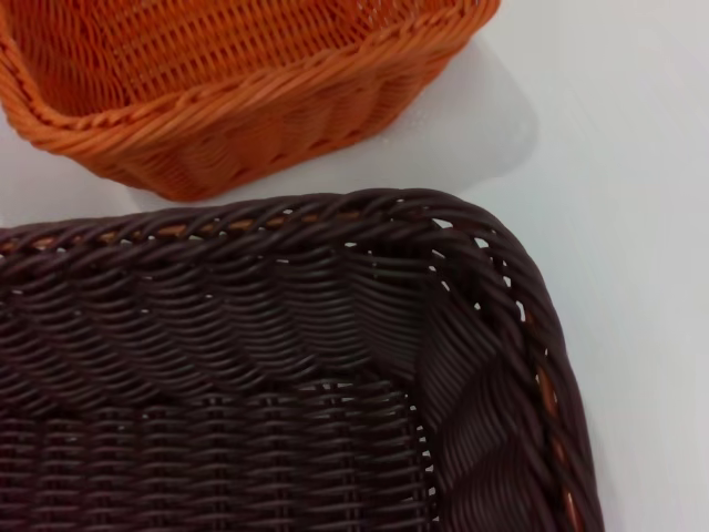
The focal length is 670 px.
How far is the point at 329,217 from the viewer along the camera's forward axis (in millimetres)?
210

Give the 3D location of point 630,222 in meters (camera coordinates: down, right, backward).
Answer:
(-0.021, 0.123, -0.309)

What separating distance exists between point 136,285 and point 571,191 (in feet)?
0.657

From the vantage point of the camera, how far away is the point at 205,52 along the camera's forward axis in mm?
346

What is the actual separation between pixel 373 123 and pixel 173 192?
0.316 feet

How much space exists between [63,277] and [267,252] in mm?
66

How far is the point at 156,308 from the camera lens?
0.233m

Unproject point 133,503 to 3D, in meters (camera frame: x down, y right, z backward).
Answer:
(0.088, -0.085, -0.252)

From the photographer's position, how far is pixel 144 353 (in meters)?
0.249

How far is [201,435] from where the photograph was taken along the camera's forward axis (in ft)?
0.860

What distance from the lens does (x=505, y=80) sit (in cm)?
34.6

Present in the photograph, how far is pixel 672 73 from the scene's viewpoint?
349 mm

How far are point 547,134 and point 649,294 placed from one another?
0.302 ft

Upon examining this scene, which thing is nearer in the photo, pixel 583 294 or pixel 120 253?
pixel 120 253

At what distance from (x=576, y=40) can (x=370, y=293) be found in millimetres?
211

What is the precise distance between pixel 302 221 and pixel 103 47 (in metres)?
0.200

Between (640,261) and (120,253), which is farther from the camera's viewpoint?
(640,261)

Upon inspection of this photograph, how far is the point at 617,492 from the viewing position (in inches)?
10.03

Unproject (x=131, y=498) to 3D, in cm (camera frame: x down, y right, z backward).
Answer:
(8.6, -8.6, -25.3)

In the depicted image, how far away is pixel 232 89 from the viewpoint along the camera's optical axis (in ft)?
0.783
